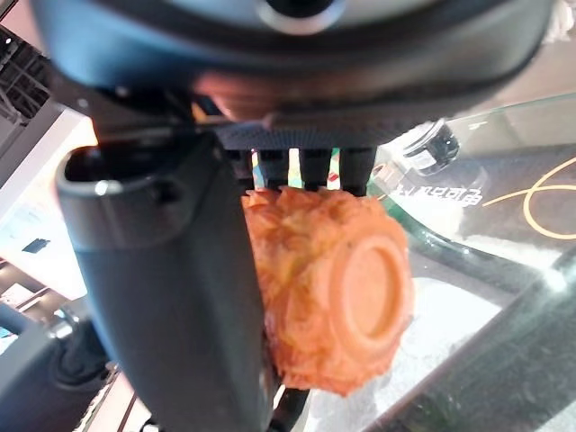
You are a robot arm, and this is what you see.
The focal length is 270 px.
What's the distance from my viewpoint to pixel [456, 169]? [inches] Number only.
14.0
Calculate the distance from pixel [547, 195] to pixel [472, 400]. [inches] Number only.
7.4
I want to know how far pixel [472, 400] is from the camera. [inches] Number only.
7.3
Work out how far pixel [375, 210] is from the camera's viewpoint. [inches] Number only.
3.9
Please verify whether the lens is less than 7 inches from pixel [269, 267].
Yes.
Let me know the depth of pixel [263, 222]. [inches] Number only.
3.6
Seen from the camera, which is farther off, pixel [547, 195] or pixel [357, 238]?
pixel [547, 195]
